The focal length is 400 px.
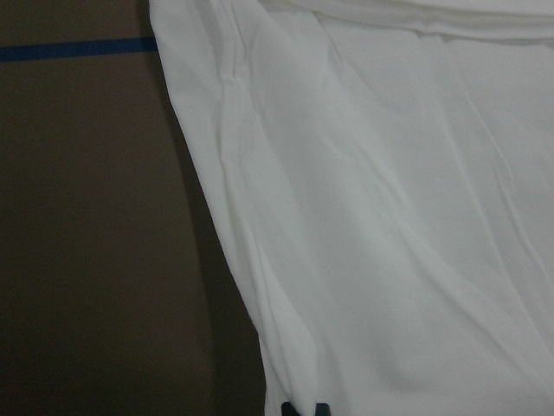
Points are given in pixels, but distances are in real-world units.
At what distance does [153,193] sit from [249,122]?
62 millimetres

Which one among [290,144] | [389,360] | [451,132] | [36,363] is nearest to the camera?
[36,363]

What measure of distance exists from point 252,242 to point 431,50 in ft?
0.569

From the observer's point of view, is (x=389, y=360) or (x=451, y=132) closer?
(x=389, y=360)

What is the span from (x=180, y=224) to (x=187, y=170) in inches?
1.17

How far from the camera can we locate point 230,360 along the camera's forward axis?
0.182 metres

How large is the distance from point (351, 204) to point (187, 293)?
0.306 feet

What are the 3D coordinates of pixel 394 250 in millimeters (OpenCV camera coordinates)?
(61, 21, 209)

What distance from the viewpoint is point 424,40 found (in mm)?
257

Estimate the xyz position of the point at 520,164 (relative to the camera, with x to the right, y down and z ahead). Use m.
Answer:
(0.145, -0.028, 0.240)

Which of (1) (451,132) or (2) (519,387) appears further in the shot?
(1) (451,132)

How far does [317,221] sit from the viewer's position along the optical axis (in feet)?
0.670

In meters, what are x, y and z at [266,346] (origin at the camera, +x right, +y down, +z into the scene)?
(-0.005, 0.058, 0.172)

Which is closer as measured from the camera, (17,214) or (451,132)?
(17,214)

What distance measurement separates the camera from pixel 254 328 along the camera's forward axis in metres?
0.189

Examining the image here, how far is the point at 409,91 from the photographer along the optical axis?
243 mm

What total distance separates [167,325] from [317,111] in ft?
0.436

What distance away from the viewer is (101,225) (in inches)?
7.71

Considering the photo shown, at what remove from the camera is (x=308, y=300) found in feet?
0.613

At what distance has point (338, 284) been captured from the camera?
0.641 ft

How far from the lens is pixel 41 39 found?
22.2 cm

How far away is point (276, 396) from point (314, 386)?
1.7 centimetres

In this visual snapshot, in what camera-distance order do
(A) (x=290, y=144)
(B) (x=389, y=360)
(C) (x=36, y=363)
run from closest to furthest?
(C) (x=36, y=363)
(B) (x=389, y=360)
(A) (x=290, y=144)
